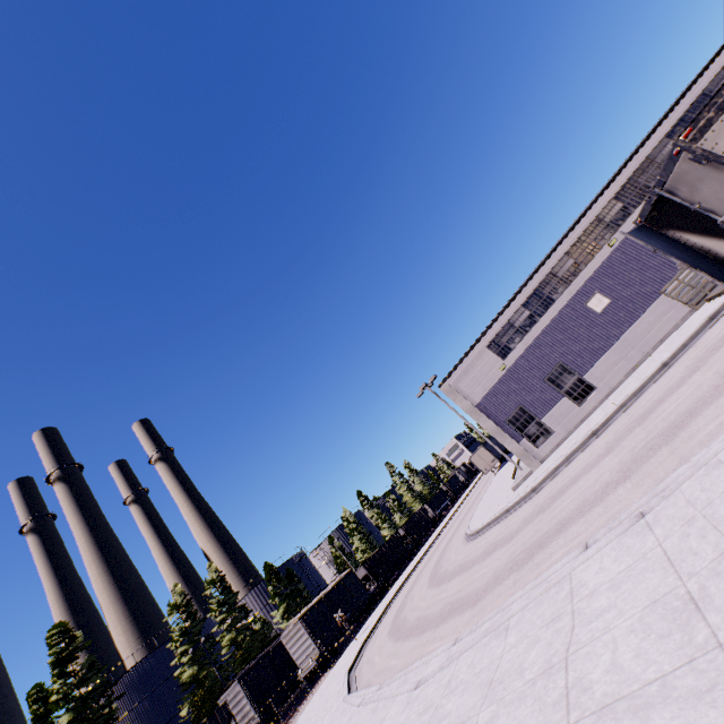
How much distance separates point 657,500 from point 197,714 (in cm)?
4287

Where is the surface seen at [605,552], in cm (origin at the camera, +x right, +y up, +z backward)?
(484, -379, -719)

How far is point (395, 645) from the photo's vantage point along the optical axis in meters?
18.4

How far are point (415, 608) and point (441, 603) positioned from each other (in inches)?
236

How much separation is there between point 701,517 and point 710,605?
1867 mm

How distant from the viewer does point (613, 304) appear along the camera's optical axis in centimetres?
2097

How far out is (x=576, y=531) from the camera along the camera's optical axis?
1017cm

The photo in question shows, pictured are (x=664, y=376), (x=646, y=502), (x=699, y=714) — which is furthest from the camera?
(x=664, y=376)

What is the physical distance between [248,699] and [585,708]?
36.7 meters

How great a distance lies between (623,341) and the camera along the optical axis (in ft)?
67.8

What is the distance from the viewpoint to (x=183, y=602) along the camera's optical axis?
3734cm

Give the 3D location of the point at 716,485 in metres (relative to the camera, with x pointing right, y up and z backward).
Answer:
(5.76, -2.01, -5.88)

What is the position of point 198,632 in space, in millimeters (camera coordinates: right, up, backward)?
(-16722, -27716, -37031)

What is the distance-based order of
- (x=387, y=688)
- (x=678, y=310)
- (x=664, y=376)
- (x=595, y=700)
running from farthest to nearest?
(x=678, y=310) > (x=664, y=376) > (x=387, y=688) > (x=595, y=700)

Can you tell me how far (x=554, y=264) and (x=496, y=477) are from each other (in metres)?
27.0

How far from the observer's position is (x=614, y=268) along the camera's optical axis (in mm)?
21047

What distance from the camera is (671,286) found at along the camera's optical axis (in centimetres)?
1981

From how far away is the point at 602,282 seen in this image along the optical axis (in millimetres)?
21281

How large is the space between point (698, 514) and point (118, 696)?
47350 millimetres

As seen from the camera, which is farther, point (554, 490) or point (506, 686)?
point (554, 490)

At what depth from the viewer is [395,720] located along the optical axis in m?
9.57

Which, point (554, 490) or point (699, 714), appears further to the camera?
point (554, 490)

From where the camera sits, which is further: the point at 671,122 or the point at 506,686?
the point at 671,122
